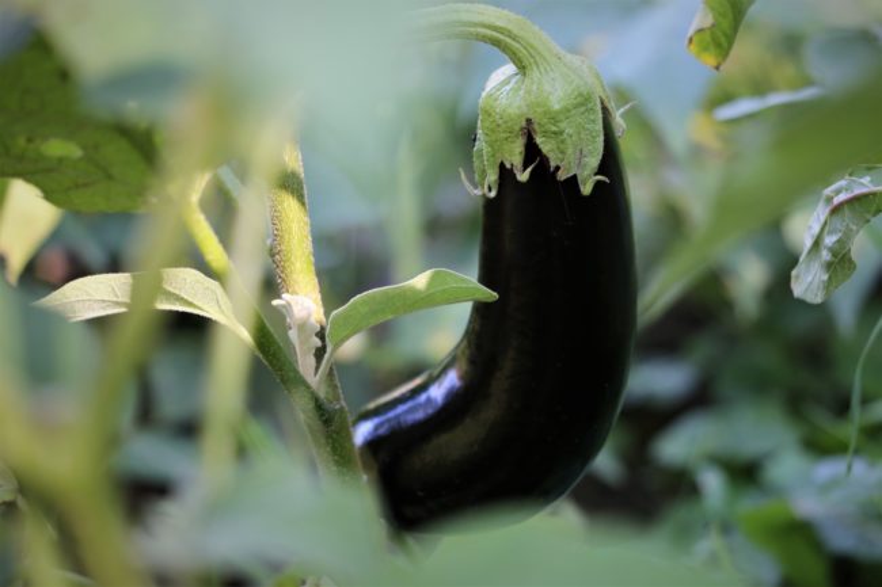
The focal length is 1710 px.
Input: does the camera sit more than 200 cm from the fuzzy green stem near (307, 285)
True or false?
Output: False
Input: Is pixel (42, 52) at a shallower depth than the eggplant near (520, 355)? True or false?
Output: True
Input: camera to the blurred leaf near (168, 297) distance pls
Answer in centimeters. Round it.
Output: 62 cm
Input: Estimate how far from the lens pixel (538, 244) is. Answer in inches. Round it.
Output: 27 in
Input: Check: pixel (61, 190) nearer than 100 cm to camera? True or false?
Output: True
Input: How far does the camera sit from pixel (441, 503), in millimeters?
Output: 744 mm
